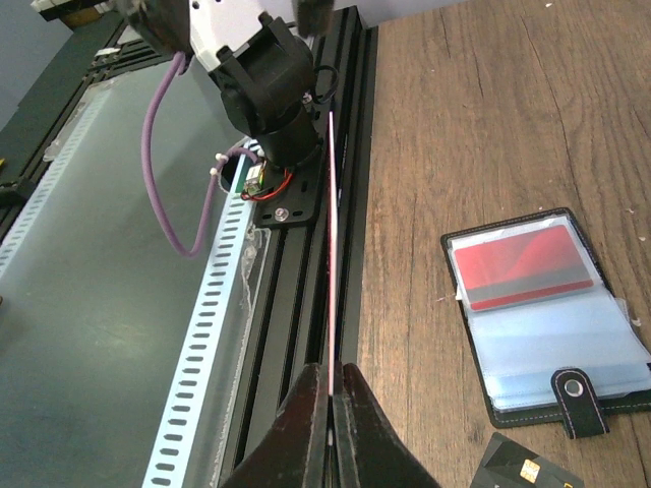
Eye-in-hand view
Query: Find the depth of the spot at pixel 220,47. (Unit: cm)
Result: about 32.0 centimeters
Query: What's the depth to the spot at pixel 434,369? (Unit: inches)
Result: about 11.7 inches
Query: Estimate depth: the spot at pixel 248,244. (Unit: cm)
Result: about 41.7 centimeters
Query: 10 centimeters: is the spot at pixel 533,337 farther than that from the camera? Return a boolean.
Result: true
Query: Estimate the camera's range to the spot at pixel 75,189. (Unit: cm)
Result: about 58.8 centimeters
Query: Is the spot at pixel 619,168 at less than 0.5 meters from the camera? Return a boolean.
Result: true
